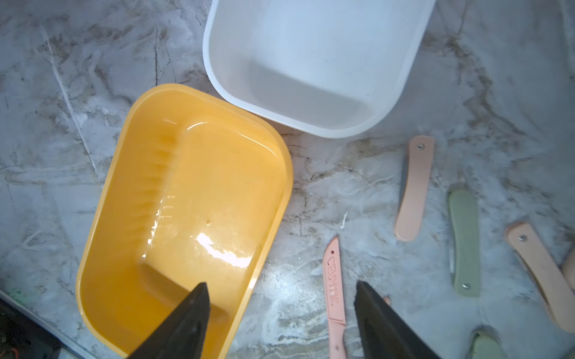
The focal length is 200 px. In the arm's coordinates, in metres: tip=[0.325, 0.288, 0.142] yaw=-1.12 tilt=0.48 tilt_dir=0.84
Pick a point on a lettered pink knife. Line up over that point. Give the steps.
Lettered pink knife: at (334, 280)
Spot straight below the gripper: (307, 224)
Error right in the image ≈ 0.030 m
Error up in the image ≈ -0.055 m
Image right, in the arm's axes = (cos(yaw), sin(yaw)) = (cos(-1.12), sin(-1.12)) = (0.436, -0.900)
Image up, in the arm's axes = (-sin(yaw), cos(yaw)) = (0.900, 0.436)
Move = error right * image right + error up * image up = 0.030 * (0.436, -0.900) + (-0.055) * (0.900, 0.436) = (-0.036, -0.051) m
Goal = tip + move = (0.325, 0.288) + (-0.036, -0.051) = (0.289, 0.237) m
Length of the move = sqrt((-0.036)^2 + (-0.051)^2) = 0.062 m
Lined up before moving (within 0.02 m)? 0.062 >= 0.02, so no
